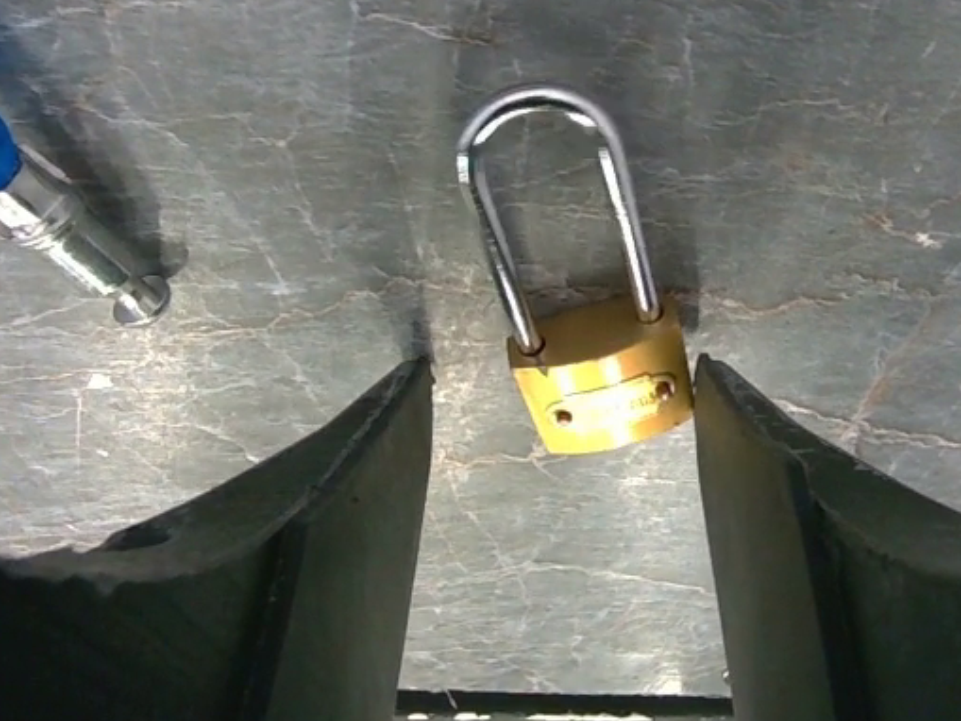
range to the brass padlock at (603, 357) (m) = 0.14
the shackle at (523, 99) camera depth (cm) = 12
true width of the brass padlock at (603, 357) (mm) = 26
